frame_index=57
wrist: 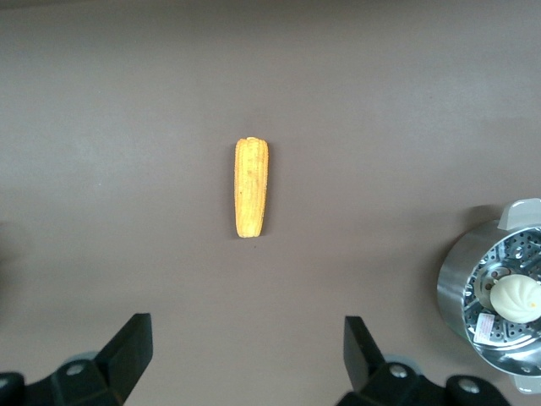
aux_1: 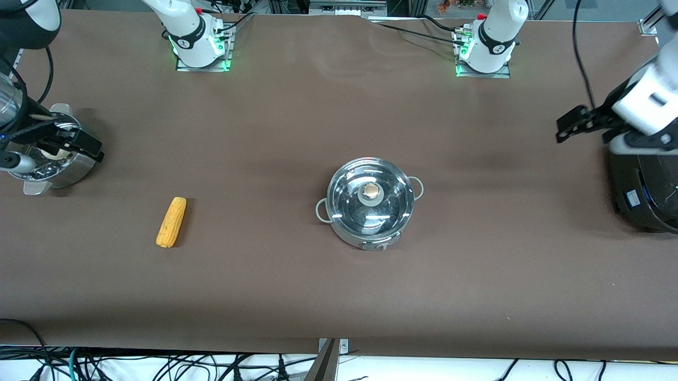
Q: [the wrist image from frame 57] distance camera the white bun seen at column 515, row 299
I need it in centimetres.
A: 52.7cm from the camera.
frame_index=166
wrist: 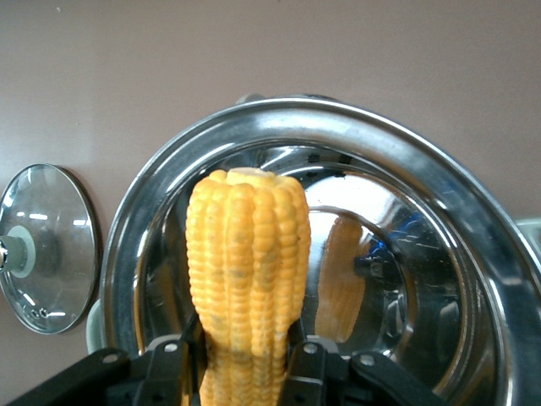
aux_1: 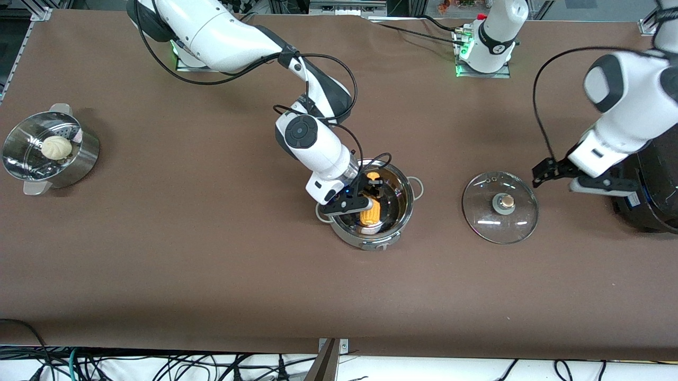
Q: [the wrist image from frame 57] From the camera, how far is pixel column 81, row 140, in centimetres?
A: Maybe 53.0cm.
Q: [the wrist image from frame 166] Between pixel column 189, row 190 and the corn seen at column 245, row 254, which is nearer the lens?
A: The closer one is the corn seen at column 245, row 254.
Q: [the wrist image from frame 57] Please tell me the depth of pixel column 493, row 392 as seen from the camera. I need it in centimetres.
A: The depth is 9.5cm.
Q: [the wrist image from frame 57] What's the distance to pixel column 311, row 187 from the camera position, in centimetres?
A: It's about 54.6cm away.
